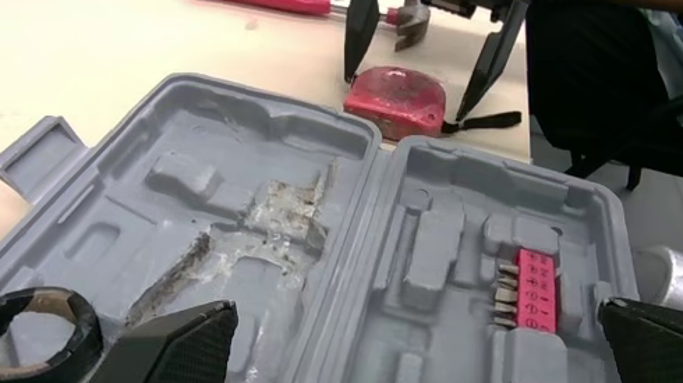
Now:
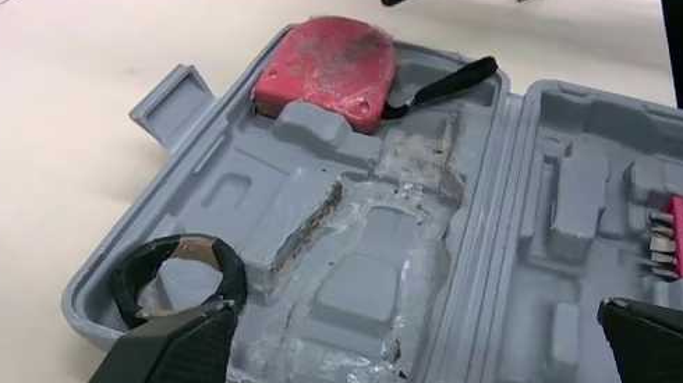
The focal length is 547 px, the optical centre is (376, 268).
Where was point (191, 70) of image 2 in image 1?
[60, 121]
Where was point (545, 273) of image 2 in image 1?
[399, 322]
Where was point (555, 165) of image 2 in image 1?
[418, 217]
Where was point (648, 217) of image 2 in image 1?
[497, 268]
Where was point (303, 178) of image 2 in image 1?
[168, 231]
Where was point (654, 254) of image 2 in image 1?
[498, 303]
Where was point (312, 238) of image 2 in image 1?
[175, 290]
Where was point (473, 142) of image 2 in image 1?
[341, 195]
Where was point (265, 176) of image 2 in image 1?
[135, 226]
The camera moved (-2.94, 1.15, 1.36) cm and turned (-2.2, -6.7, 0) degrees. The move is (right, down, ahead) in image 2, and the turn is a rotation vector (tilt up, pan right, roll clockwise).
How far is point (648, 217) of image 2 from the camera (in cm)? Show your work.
Match in image 1: (497, 268)
Lens distortion: small
Corrected for the turn = (497, 268) rotated by (2.2, 6.7, 0) degrees = (566, 247)
Disparity in x = 566 - 648 = -82 px
Pixels from centre = 566 - 376 = 190 px
Depth = (focal length * move right - pixels from centre * move ahead) / disparity = (547 * (-2.94) - 190 * 1.36) / (-82) = (-1608.18 - 258.4) / (-82) = -1866.58 / (-82) = 22.8 cm
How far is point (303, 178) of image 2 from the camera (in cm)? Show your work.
Match in image 1: (168, 231)
Lens distortion: small
Corrected for the turn = (168, 231) rotated by (2.2, 6.7, 0) degrees = (238, 212)
Disparity in x = 238 - 303 = -65 px
Pixels from centre = 238 - 376 = -138 px
Depth = (focal length * move right - pixels from centre * move ahead) / disparity = (547 * (-2.94) - (-138) * 1.36) / (-65) = (-1608.18 - (-187.68)) / (-65) = -1420.5 / (-65) = 21.9 cm
